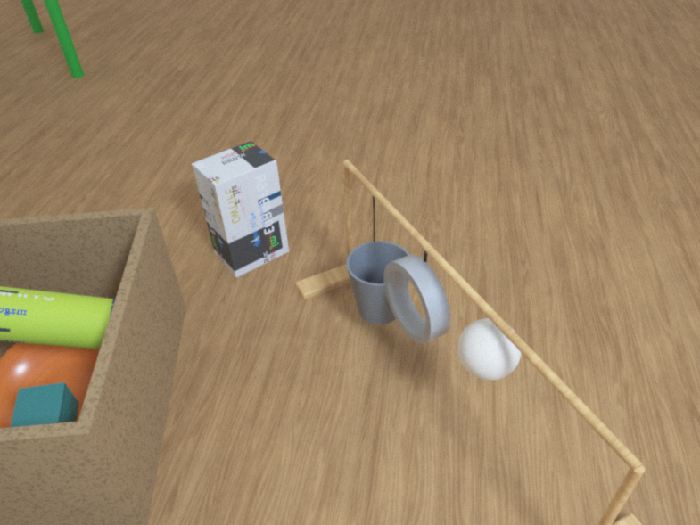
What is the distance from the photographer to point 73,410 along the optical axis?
561mm

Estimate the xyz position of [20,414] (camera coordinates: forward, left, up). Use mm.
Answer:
(525, 302, -139)

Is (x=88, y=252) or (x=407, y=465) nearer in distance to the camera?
(x=407, y=465)

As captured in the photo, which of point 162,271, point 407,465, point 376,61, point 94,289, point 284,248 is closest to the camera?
point 407,465

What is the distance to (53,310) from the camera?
0.558m

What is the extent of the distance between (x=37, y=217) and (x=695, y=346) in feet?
2.640

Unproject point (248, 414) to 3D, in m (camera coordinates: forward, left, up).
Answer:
(0.658, 0.116, -0.175)

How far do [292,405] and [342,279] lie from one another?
0.672 feet

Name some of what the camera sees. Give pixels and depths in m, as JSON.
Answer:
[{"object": "block", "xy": [45, 406], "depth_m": 0.531}, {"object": "box", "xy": [242, 207], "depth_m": 0.768}, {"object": "ball", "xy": [487, 351], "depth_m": 0.505}]

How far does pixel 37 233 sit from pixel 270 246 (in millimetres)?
300

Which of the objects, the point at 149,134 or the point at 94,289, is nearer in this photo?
the point at 94,289

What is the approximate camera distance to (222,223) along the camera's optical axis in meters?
0.766

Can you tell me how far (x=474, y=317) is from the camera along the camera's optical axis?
75.7 cm

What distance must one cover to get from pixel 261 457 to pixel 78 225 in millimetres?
341

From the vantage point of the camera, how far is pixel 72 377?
0.637 metres

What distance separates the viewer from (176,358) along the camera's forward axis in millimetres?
718

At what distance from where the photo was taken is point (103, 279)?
72.7 cm

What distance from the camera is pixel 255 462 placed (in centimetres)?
61.4
